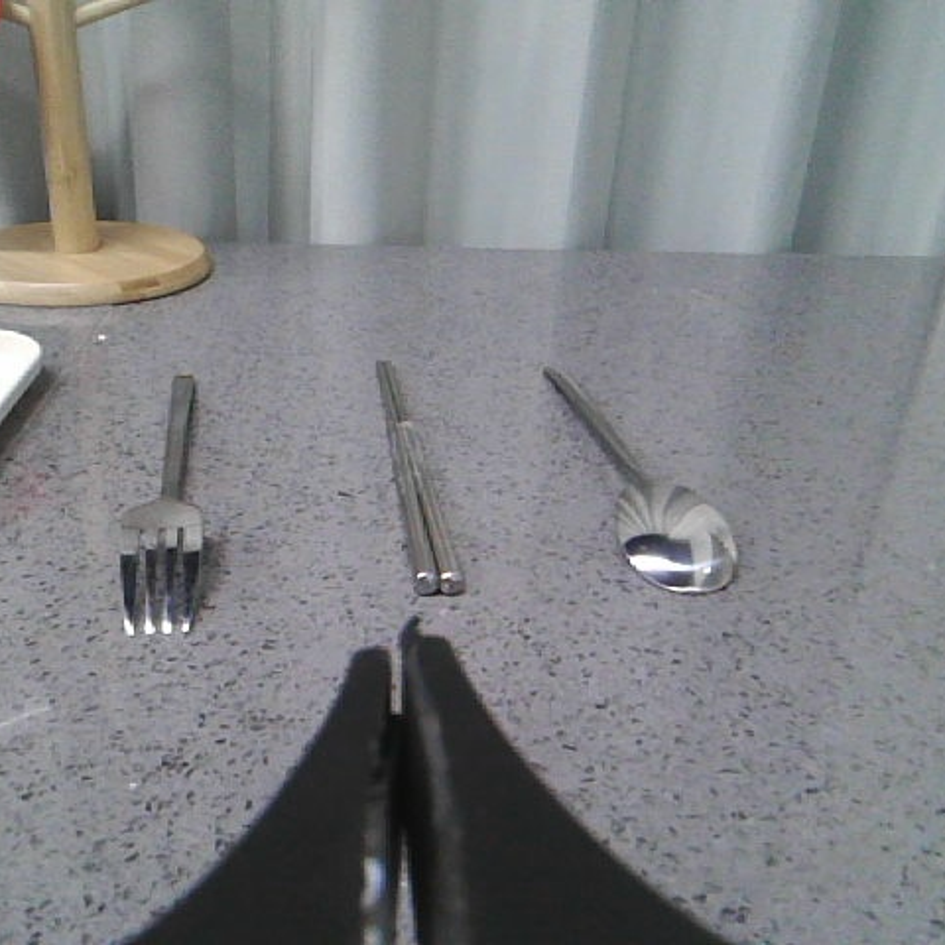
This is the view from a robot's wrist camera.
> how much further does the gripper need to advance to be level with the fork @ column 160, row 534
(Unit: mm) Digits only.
164
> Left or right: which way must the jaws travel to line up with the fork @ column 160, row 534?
left
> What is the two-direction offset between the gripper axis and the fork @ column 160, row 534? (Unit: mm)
71 to the left and 54 down
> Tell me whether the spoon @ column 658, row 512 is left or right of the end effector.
right
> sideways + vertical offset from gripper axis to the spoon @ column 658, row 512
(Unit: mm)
85 to the right and 60 down
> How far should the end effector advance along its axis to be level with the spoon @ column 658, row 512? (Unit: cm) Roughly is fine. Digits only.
19
